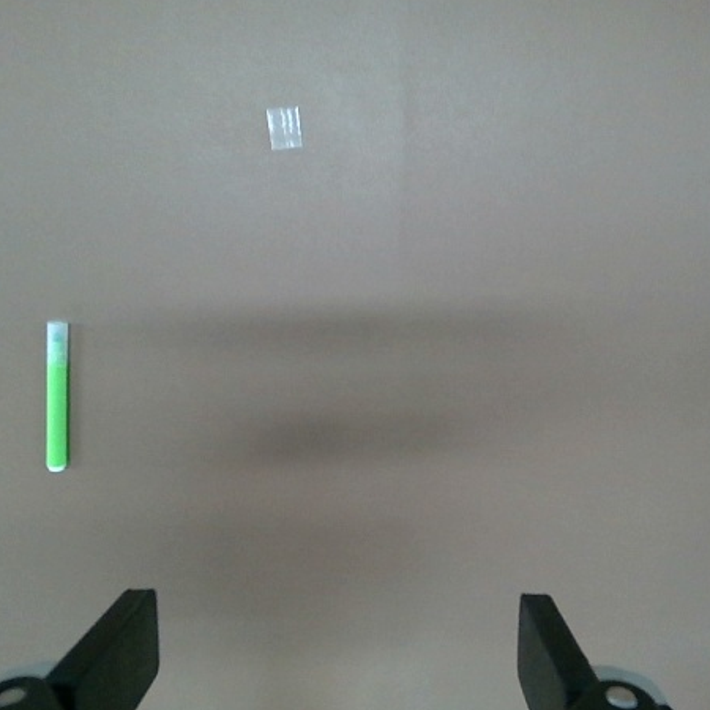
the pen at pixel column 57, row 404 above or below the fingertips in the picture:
above
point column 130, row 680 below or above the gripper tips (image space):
below
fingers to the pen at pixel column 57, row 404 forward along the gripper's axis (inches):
14
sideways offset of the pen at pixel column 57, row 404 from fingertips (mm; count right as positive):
-266
